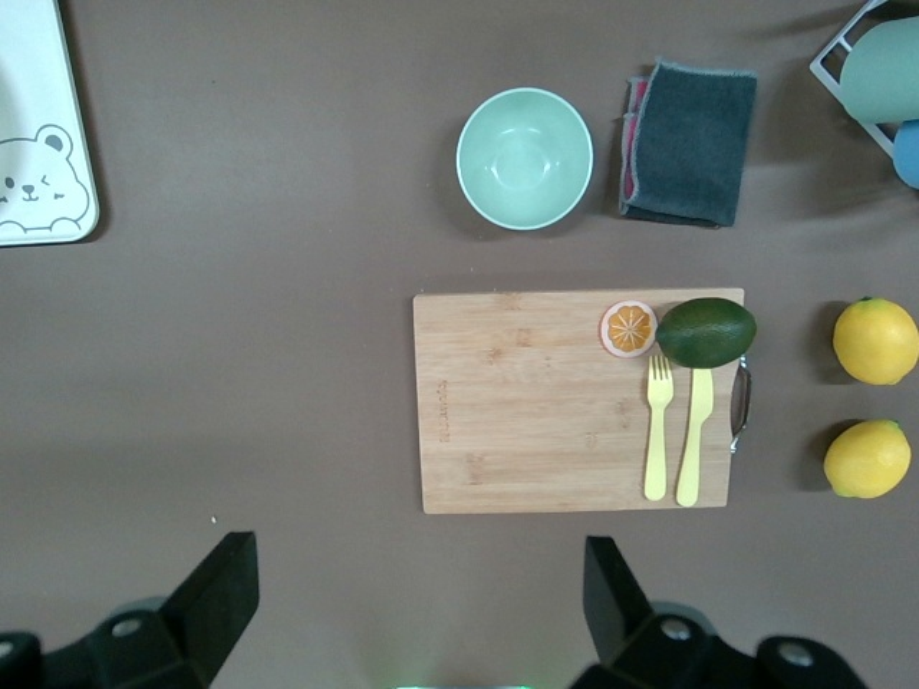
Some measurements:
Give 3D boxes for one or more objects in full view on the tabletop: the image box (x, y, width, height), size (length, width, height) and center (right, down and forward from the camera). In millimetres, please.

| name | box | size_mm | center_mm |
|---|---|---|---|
| dark teal cloth | [620, 60, 137, 167] | [139, 108, 29] | [215, -186, 519] |
| mint green bowl | [457, 88, 136, 142] | [119, 118, 42] | [59, -170, 519] |
| yellow lemon | [824, 419, 86, 79] | [85, 54, 59] | [406, 111, 560] |

